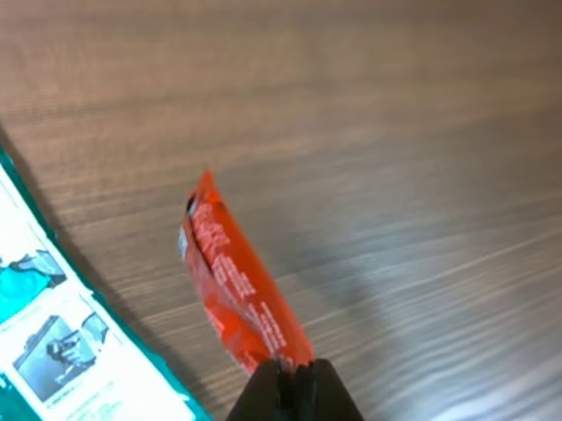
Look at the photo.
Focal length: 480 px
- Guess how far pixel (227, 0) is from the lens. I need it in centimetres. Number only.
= 36.2
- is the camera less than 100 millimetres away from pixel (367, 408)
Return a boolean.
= False
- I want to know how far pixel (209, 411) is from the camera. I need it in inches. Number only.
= 11.9
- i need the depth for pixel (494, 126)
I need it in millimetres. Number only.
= 448
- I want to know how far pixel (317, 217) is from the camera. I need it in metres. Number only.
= 0.357
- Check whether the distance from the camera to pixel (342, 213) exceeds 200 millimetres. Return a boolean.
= True
